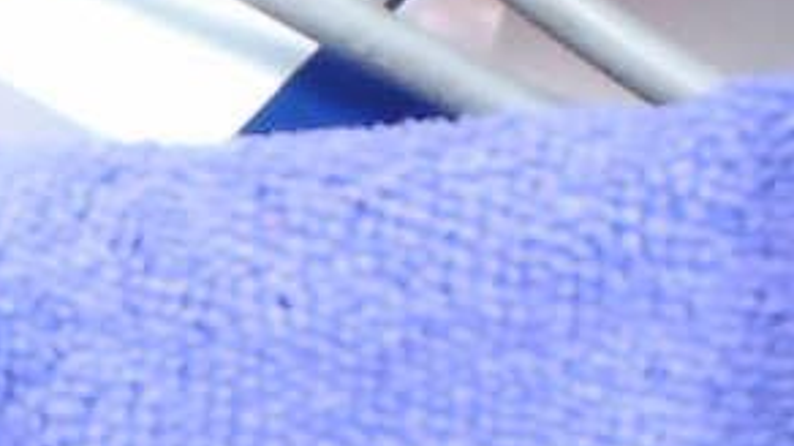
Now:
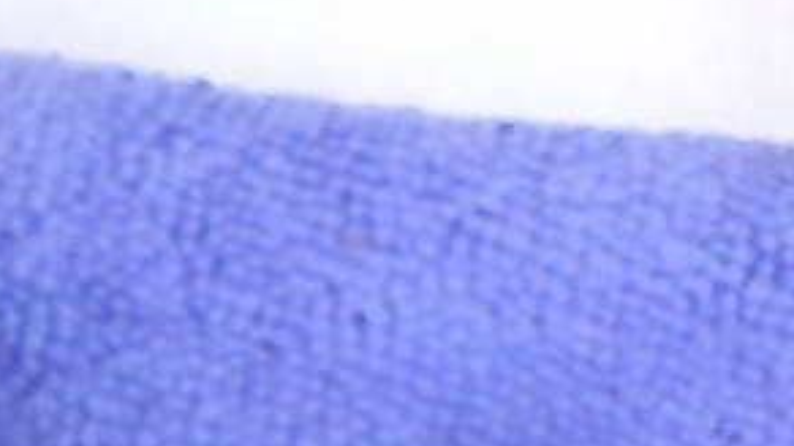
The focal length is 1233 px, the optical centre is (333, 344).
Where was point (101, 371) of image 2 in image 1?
moved
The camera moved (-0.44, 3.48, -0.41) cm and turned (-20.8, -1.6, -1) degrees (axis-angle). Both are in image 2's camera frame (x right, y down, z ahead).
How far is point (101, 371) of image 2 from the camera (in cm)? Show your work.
Same point in image 1: it moved, so can't triangulate
Depth: about 10.8 cm
